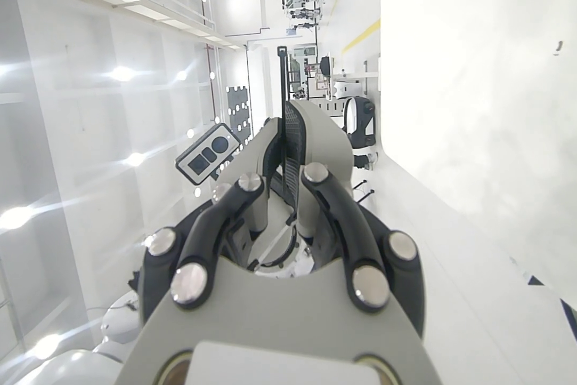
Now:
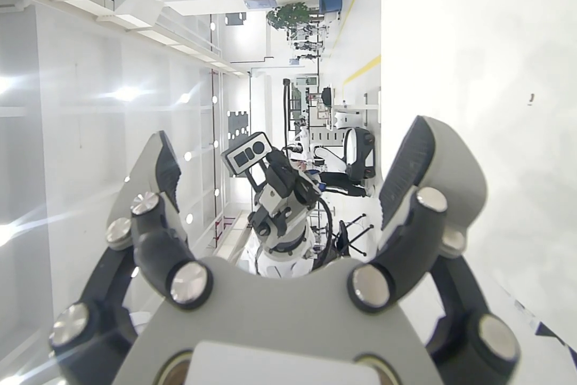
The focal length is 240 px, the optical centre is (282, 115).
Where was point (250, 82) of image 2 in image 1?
[247, 55]
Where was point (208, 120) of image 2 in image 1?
[207, 97]
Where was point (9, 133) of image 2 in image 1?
[9, 120]
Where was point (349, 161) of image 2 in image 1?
[349, 131]
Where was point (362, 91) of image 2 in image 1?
[362, 59]
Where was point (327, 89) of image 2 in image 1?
[326, 58]
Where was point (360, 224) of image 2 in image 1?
[361, 190]
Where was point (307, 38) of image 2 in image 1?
[304, 5]
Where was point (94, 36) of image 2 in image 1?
[80, 14]
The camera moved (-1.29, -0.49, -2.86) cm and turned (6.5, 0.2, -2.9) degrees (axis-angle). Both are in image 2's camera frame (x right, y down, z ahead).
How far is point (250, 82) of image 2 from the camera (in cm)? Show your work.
In image 1: (247, 55)
Lens distortion: small
Corrected for the turn = (247, 55) rotated by (-6.5, -0.2, 2.9) degrees = (249, 82)
Shift in x = 249 - 250 = -1 px, too small to triangulate
Estimated depth ≈ 709.3 cm
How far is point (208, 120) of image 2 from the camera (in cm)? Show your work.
In image 1: (207, 97)
Lens distortion: small
Corrected for the turn = (207, 97) rotated by (-6.5, -0.2, 2.9) degrees = (207, 120)
Shift in x = 207 - 208 = -1 px, too small to triangulate
Estimated depth ≈ 700.4 cm
